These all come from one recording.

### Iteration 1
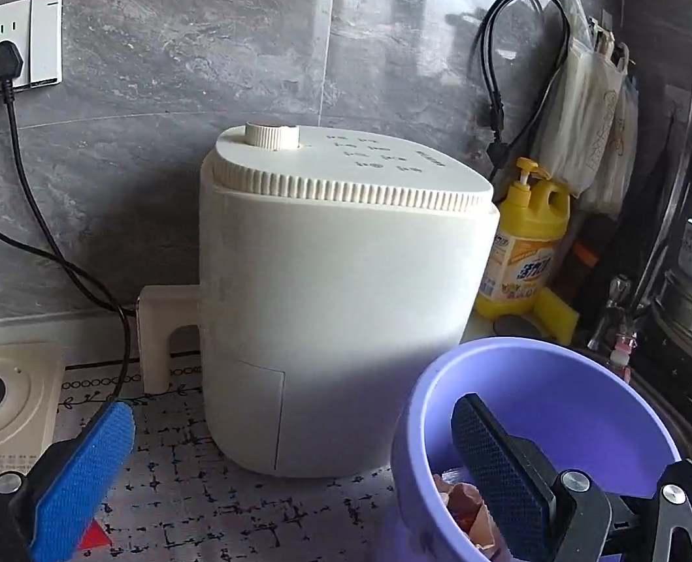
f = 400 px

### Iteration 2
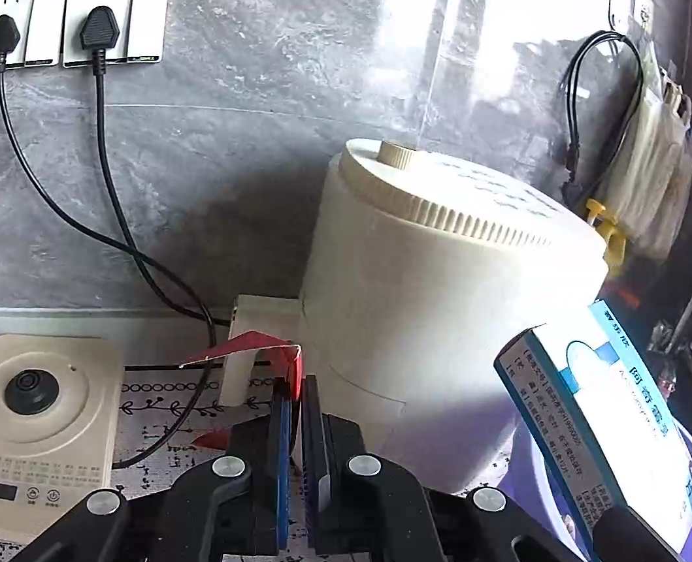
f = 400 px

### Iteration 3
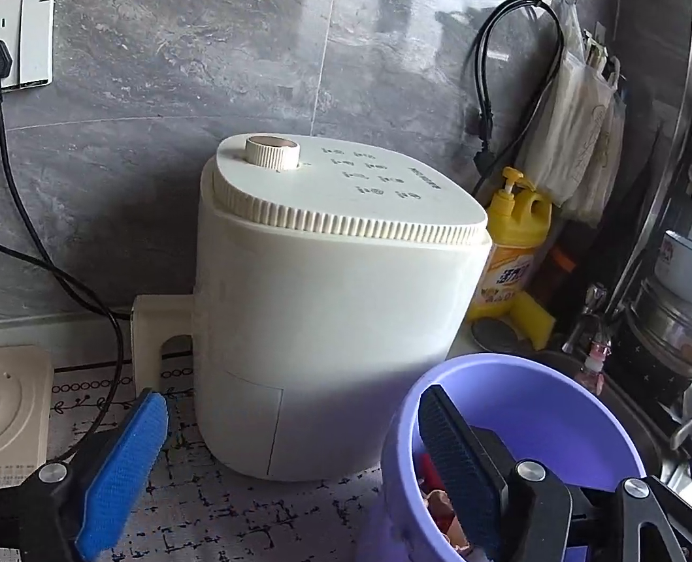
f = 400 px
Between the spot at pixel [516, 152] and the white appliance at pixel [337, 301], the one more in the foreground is the white appliance at pixel [337, 301].
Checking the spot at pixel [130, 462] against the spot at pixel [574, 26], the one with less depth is the spot at pixel [130, 462].
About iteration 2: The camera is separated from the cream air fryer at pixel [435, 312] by 8 inches.
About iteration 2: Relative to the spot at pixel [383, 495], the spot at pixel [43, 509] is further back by 5 inches.
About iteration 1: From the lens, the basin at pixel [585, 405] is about 10 inches away.
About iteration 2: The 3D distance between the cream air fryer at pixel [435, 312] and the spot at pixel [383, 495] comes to 6 inches.
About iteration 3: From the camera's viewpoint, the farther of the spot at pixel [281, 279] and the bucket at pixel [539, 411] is the bucket at pixel [539, 411].
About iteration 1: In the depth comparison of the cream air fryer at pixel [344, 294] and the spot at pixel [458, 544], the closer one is the spot at pixel [458, 544].
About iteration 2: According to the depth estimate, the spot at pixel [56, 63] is 9 inches from the camera.
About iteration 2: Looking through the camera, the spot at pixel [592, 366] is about 4 inches away.
